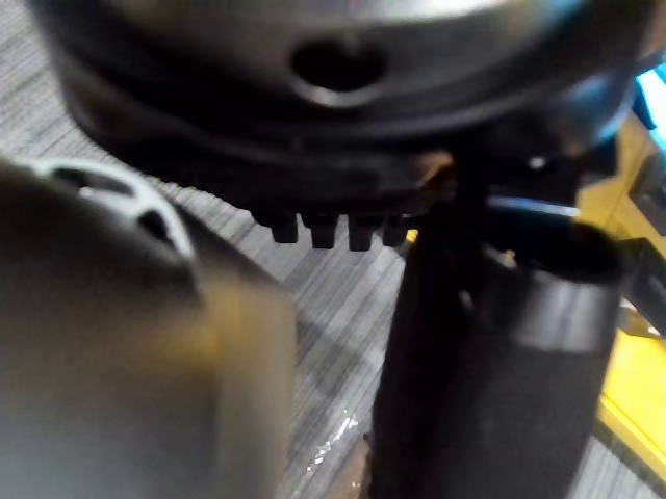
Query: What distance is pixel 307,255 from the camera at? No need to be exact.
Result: Approx. 0.61 metres.
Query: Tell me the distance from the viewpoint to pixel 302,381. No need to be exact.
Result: Approx. 0.59 metres.
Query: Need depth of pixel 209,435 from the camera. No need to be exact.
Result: Approx. 0.08 metres.
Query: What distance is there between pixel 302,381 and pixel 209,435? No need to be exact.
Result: Approx. 0.54 metres.
